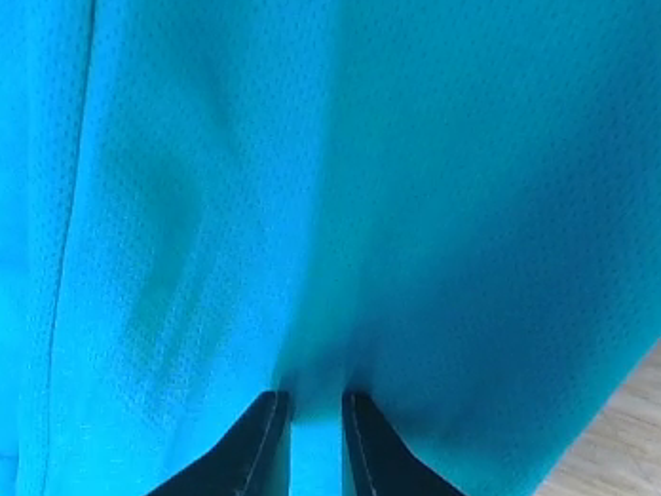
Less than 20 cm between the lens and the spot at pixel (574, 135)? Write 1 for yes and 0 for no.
1
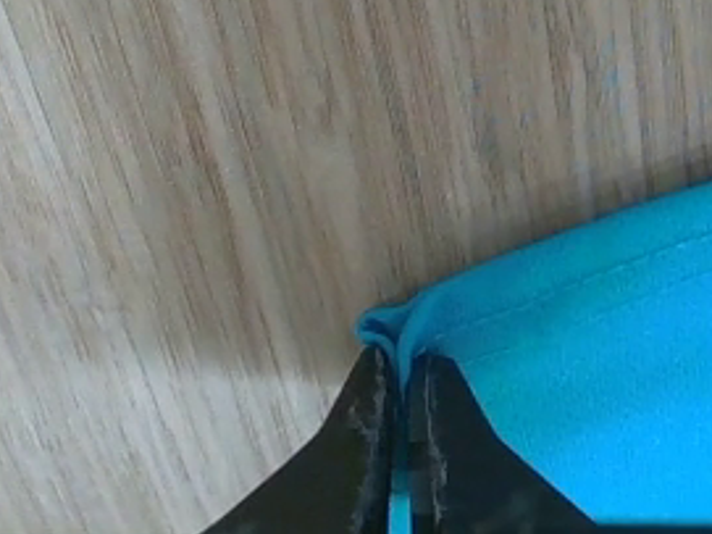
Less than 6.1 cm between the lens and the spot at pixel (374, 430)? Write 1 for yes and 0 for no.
0
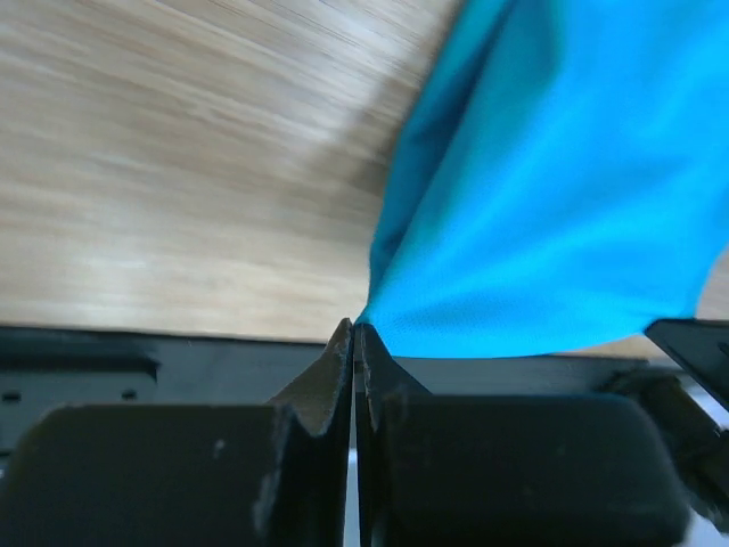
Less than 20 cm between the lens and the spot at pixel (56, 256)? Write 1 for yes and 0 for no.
1
